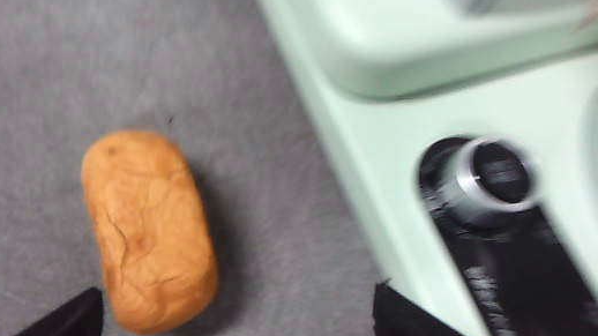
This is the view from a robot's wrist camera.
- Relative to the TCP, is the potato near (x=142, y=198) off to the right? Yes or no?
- No
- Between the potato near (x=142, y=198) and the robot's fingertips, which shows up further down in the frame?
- The robot's fingertips
